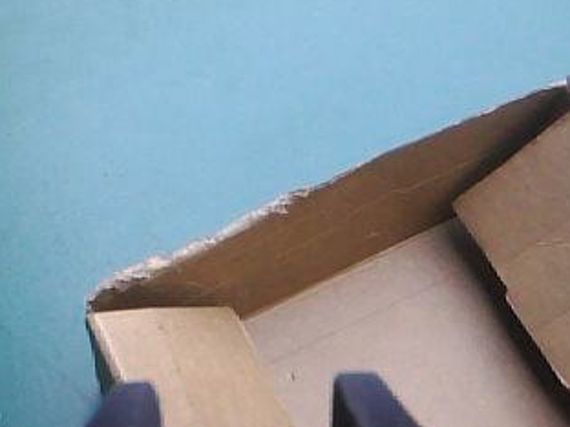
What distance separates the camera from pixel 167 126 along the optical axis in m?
0.548

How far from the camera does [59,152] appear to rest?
0.534 metres

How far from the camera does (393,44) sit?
1.941 ft

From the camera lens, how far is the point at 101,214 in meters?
0.520

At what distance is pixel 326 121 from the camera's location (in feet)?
1.841

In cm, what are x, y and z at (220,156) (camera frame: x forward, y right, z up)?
(54.3, -3.9, 3.5)

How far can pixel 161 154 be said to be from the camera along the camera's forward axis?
540 mm

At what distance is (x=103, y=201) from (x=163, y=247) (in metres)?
0.046

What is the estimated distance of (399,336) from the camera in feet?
1.596

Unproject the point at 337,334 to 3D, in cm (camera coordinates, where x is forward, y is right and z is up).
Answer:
(48.5, 2.8, -6.5)

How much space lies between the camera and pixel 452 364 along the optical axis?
0.481m

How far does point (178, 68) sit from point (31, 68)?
3.58 inches

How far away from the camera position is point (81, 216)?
518 millimetres

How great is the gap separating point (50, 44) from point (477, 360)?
32.2 cm

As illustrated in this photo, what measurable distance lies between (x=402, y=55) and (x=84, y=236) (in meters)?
0.235

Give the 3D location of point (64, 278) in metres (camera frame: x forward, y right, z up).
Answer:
(0.500, -0.123, -0.036)

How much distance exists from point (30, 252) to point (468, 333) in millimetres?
246

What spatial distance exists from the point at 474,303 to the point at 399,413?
15.87 inches
